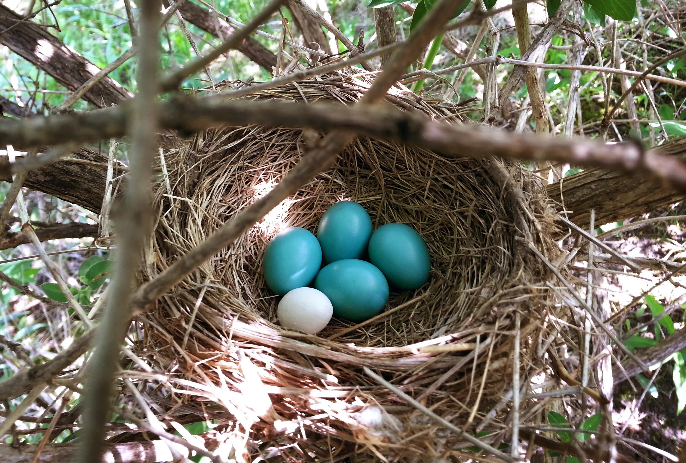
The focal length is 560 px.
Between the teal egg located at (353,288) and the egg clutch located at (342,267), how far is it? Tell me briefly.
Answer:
Roughly 11 mm.
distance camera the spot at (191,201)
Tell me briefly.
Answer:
199 mm from the camera.
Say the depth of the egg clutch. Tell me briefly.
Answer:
Approximately 218 mm.
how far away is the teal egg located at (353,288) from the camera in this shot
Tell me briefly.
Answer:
It's about 211 mm away.
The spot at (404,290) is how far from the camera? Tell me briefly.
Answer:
I'd say 233 mm.
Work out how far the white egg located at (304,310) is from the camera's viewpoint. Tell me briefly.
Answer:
That's 200 mm.
